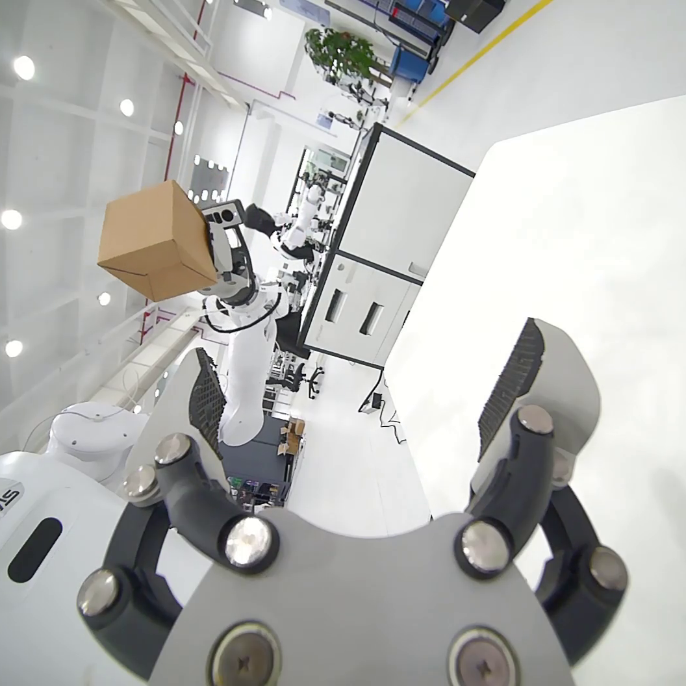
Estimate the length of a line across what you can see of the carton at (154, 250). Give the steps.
Physical size: about 11.1 cm
Edge pixels: (137, 192), (168, 298)
Apparent size = sqrt((168 - 137)^2 + (298 - 192)^2) = 110 px
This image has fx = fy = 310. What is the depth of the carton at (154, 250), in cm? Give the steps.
Depth = focal length * physical size / apparent size = 310 * 11.1 / 110 = 31.3 cm
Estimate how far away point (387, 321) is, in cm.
113.4
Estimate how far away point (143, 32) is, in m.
3.413
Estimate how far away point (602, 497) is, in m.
0.255
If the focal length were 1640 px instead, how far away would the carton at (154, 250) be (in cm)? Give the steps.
Depth = focal length * physical size / apparent size = 1640 * 11.1 / 110 = 165.5 cm
